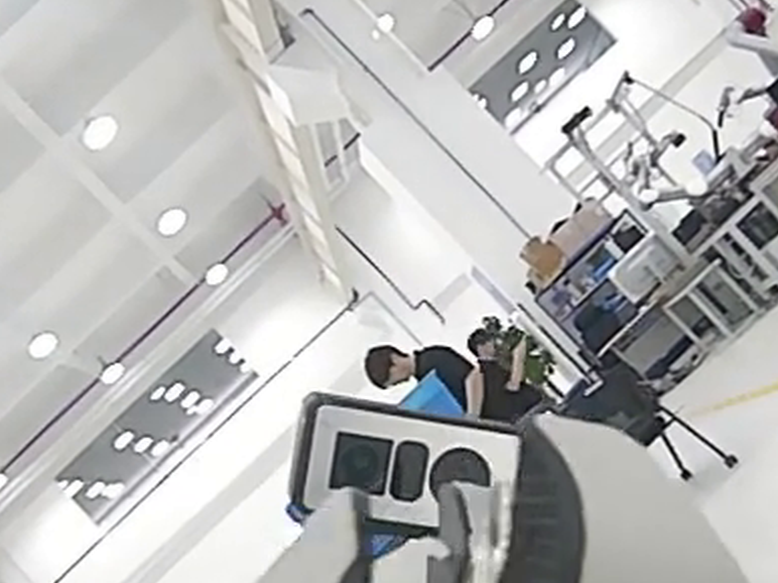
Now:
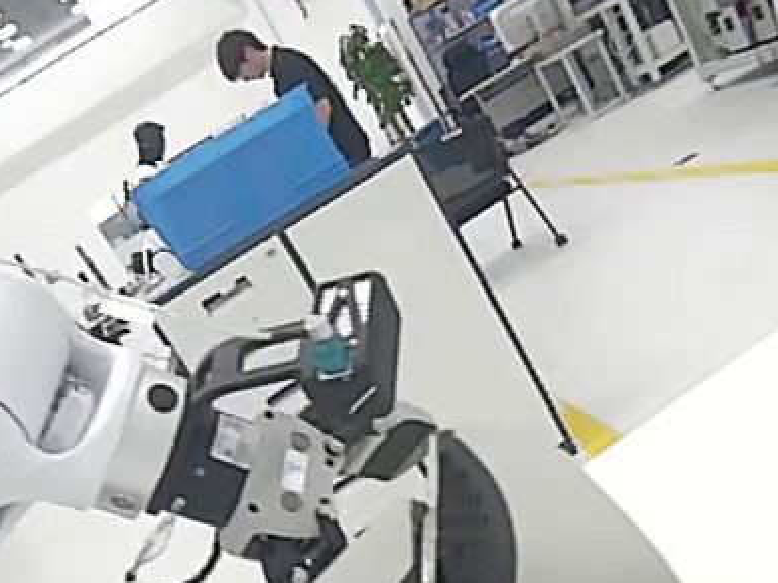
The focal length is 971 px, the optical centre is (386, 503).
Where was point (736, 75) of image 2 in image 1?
out of view
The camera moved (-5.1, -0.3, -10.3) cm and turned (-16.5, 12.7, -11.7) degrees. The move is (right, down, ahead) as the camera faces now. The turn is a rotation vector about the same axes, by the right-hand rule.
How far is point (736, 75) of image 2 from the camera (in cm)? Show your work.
In image 1: out of view, so can't triangulate
Depth by eye ≈ 504.2 cm
